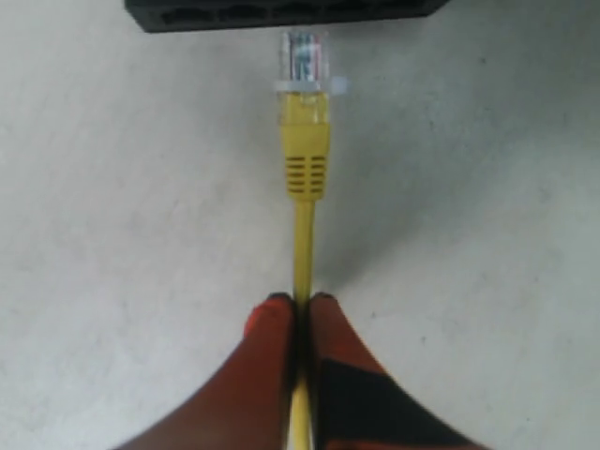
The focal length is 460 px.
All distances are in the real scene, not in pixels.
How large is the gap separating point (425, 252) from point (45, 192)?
0.364 feet

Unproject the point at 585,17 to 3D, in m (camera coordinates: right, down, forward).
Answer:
(0.086, -0.056, 0.139)

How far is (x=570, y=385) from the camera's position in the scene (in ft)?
0.50

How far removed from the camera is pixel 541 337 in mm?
149

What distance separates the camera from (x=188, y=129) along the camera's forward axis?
0.428ft

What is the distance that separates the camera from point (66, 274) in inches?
5.15

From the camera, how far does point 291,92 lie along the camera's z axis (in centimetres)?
9.7

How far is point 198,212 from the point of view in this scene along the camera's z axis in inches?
5.23

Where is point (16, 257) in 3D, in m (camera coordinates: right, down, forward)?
(-0.078, 0.015, 0.129)

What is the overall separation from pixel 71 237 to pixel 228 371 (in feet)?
0.25

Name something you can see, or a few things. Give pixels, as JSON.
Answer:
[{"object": "clear plug", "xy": [305, 57]}]

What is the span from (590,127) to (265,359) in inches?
4.88

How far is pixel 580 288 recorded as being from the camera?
0.15 m

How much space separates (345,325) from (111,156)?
0.262ft

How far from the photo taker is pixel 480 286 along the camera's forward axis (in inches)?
5.69
